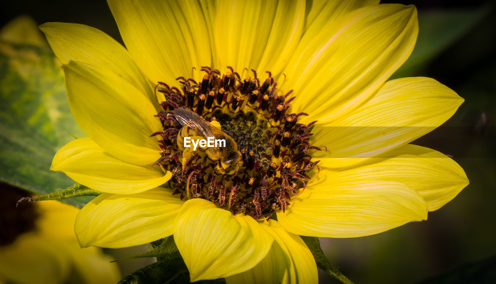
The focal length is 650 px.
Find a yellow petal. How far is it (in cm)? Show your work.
Position in the image: (386, 120)
Endpoints: (313, 154), (453, 92)
Span in pixels = √((453 − 313)² + (154 − 92)²) = 153 px
Actual span ≈ 2.4 cm
Distance from the camera = focal length × actual span / span in pixels = 650 × 2.4 / 153 = 10.2 cm
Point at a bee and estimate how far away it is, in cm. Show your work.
Position in the image: (207, 130)
Endpoints: (174, 108), (239, 168)
Span in pixels = √((239 − 174)² + (168 − 108)²) = 88 px
Actual span ≈ 1.4 cm
Distance from the camera = focal length × actual span / span in pixels = 650 × 1.4 / 88 = 10.3 cm
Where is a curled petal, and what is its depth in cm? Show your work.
Position in the image: (352, 208)
Endpoints: (277, 212), (426, 203)
Span in pixels = √((426 − 277)² + (212 − 203)²) = 149 px
Actual span ≈ 2.1 cm
Distance from the camera = focal length × actual span / span in pixels = 650 × 2.1 / 149 = 9.2 cm
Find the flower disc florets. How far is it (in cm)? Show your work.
Position in the image: (253, 140)
Endpoints: (159, 82), (300, 191)
Span in pixels = √((300 − 159)² + (191 − 82)²) = 178 px
Actual span ≈ 3.0 cm
Distance from the camera = focal length × actual span / span in pixels = 650 × 3.0 / 178 = 11.0 cm
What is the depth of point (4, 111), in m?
0.122
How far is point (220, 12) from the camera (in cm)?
10.9
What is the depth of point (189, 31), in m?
0.109
